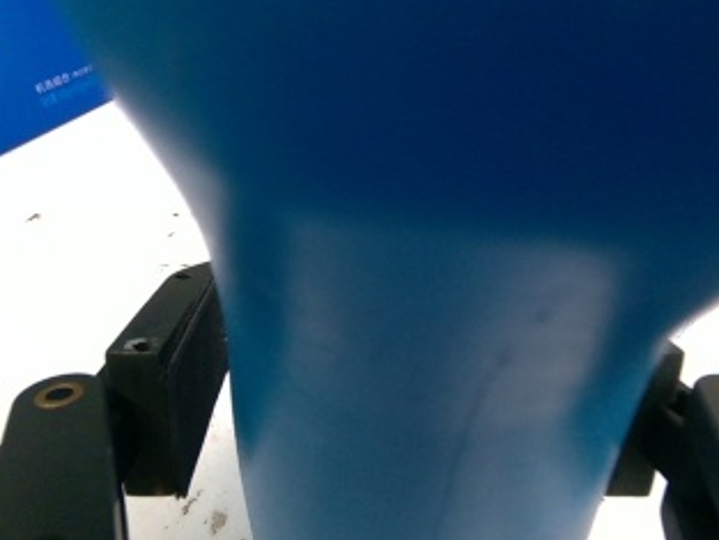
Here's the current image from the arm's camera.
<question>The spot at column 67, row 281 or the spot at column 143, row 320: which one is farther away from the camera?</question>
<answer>The spot at column 67, row 281</answer>
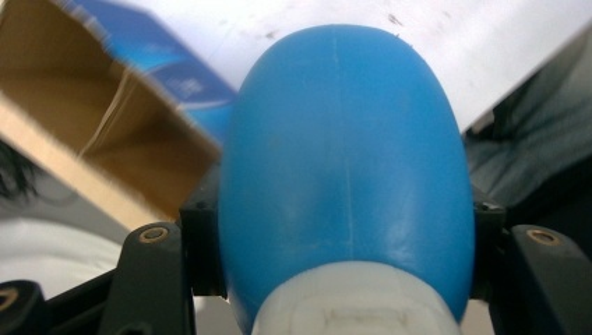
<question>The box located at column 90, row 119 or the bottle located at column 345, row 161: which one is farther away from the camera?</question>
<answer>The box</answer>
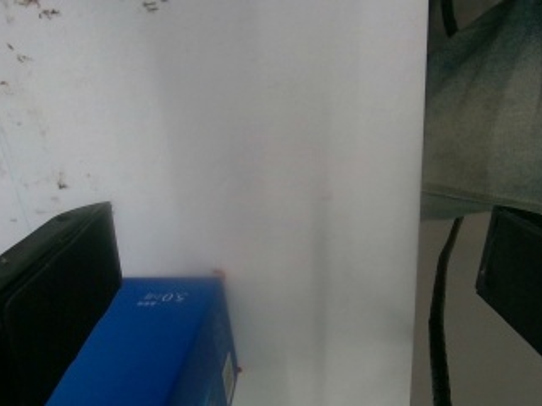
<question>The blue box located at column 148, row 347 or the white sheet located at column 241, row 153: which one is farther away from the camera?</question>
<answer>The white sheet</answer>
